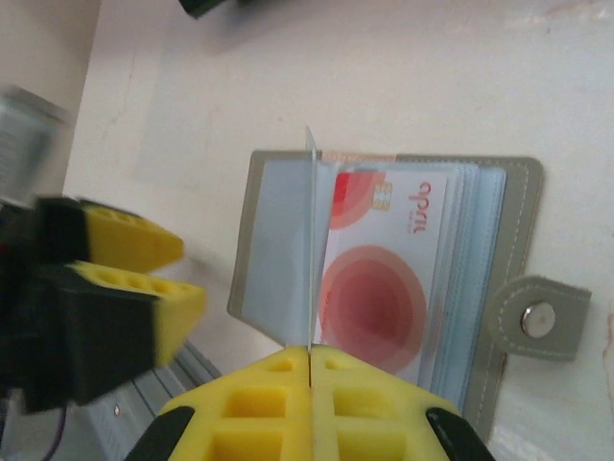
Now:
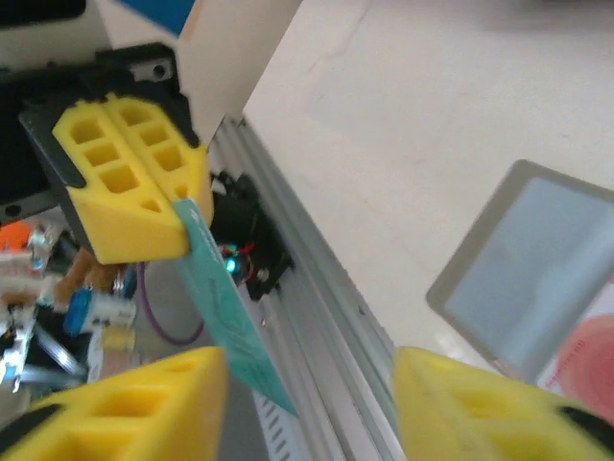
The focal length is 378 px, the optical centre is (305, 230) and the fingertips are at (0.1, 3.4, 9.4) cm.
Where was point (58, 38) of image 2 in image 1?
out of view
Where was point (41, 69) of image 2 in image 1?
out of view
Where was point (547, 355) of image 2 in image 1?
[313, 318]
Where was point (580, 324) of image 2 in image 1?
[324, 276]
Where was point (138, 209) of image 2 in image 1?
out of view
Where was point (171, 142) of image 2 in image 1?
out of view
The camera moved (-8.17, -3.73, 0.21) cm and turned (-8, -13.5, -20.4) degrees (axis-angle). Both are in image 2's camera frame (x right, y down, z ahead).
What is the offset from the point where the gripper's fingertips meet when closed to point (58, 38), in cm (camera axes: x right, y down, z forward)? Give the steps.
In image 1: out of view, so can't triangulate
Depth by eye: about 14.1 cm
Right of the camera = (x - centre x) * depth / focal length = (58 - 305) * 14.1 / 378 = -9.2 cm
Down from the camera = (y - centre y) * depth / focal length = (38 - 230) * 14.1 / 378 = -7.2 cm
From the fingertips = (right, down, depth) - fingertips = (-9.2, -7.2, 14.1) - (0.1, 3.4, 9.4) = (-9.3, -10.6, 4.7) cm
Between the fingers? no
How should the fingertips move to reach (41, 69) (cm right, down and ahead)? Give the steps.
In image 1: out of view, so can't triangulate
Depth by eye: about 14.2 cm
Right of the camera = (x - centre x) * depth / focal length = (41 - 305) * 14.2 / 378 = -9.9 cm
Down from the camera = (y - centre y) * depth / focal length = (69 - 230) * 14.2 / 378 = -6.0 cm
From the fingertips = (right, down, depth) - fingertips = (-9.9, -6.0, 14.2) - (0.1, 3.4, 9.4) = (-10.0, -9.4, 4.8) cm
Between the fingers? no
